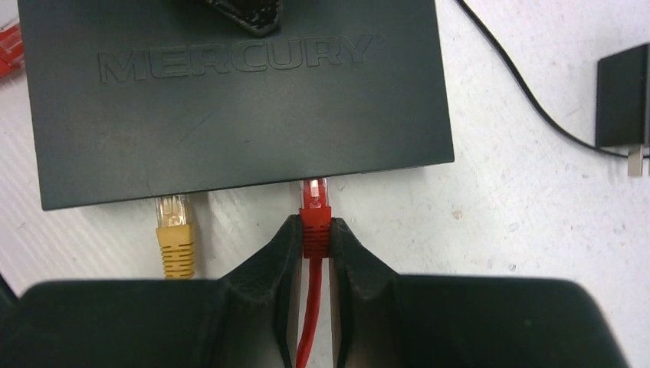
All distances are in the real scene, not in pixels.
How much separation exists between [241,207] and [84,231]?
70 millimetres

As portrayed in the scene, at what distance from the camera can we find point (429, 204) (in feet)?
0.551

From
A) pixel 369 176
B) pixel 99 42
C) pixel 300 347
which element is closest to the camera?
pixel 99 42

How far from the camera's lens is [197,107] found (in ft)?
0.400

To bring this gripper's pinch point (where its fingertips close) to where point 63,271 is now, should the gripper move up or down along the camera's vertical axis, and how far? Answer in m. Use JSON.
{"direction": "down", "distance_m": 0.021}

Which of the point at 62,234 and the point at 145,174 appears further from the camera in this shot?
the point at 62,234

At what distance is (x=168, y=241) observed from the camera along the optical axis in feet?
0.429

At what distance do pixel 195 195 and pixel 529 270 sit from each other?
17.6 centimetres

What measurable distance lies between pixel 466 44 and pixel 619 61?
77 millimetres

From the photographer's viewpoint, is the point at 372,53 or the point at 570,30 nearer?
the point at 372,53

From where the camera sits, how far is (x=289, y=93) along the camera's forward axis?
12.8cm

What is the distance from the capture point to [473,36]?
16.8 centimetres

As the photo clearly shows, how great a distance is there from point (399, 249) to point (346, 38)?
0.101 m

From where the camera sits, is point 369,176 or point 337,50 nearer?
point 337,50

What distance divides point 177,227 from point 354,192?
81 millimetres

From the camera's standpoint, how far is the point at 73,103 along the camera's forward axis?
117 millimetres

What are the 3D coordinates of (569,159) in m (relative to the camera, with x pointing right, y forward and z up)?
(0.134, 0.178, 0.013)

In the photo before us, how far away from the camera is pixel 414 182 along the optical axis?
0.546 ft

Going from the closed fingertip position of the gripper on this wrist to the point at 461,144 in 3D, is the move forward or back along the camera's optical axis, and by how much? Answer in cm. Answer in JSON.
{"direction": "forward", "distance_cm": 2.0}

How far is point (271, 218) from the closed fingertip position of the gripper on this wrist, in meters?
0.023

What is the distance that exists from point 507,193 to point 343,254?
0.119 m

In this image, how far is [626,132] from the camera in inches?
6.42

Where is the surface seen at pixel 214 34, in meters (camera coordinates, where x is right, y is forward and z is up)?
(-0.040, 0.123, 0.056)

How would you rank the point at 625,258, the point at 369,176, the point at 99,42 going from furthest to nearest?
the point at 625,258
the point at 369,176
the point at 99,42

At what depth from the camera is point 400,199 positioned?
0.166m

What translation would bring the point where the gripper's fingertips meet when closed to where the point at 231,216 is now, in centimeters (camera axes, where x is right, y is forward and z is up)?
(-3.9, 0.6, 0.3)

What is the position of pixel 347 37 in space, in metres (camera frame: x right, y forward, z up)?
(0.010, 0.131, 0.058)
